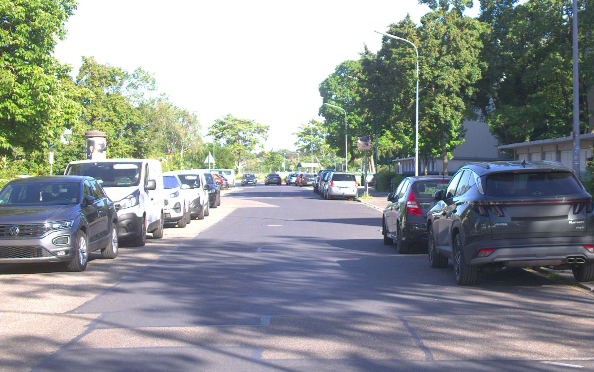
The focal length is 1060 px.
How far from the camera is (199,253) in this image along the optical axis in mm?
21220

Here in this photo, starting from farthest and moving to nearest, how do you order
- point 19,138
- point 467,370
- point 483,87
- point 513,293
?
point 483,87 → point 19,138 → point 513,293 → point 467,370

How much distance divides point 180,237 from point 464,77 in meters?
32.4

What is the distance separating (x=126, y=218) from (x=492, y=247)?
10.3 m

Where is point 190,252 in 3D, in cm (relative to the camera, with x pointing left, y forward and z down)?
(209, 2124, 140)

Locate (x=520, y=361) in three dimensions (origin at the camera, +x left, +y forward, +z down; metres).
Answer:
(-1.88, 8.83, 1.48)

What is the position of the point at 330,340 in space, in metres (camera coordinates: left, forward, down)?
(-0.33, 9.92, 1.47)

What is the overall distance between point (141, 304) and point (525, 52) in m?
47.7

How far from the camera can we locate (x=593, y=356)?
362 inches

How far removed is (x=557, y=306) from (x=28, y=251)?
317 inches

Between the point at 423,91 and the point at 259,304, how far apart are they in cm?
4628

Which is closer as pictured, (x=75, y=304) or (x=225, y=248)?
(x=75, y=304)

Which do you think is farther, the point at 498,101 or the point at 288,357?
the point at 498,101

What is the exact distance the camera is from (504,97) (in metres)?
59.1

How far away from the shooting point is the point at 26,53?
1103 inches

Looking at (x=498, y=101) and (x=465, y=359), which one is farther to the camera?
(x=498, y=101)

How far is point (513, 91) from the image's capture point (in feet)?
212

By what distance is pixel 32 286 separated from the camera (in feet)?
50.1

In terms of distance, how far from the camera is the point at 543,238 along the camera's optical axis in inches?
527

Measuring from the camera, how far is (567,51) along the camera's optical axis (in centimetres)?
5713

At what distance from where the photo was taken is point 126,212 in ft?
72.9

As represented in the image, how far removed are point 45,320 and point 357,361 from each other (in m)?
4.25

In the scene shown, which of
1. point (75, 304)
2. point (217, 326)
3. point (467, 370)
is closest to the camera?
point (467, 370)
